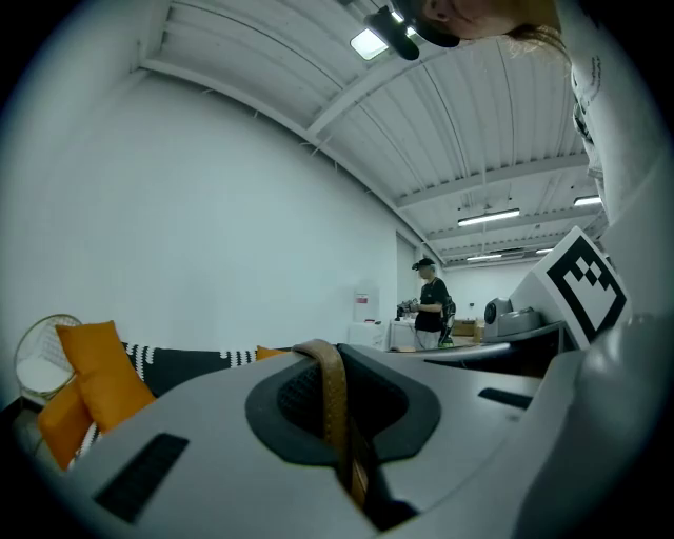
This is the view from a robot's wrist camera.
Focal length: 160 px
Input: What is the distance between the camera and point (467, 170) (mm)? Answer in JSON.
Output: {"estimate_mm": 1755}
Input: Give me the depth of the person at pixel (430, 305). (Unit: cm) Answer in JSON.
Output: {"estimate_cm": 162.7}
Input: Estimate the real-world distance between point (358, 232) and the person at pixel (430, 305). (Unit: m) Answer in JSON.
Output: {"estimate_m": 1.292}
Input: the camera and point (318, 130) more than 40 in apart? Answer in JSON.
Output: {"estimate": true}
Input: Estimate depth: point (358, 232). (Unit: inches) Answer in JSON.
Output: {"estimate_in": 84.0}
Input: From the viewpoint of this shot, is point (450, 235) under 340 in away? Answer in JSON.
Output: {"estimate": true}
